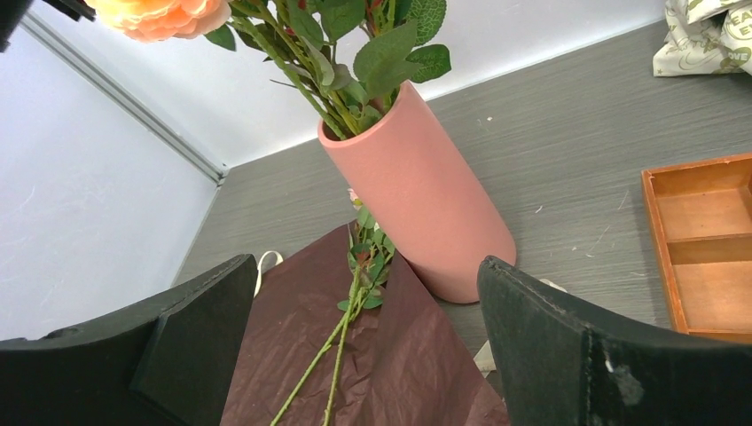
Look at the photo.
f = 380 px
> Compute the offset of the vase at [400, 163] from the fingertips (where they meet when closed) in the camera frame, x right, y down, z forward, in millimeters.
(26, -61, 157)
> How is the flower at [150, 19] positioned relative to the gripper's fingertips? Answer with x, y, z in millimeters, where the camera axes are x right, y down, z forward.
(-89, -100, 8)
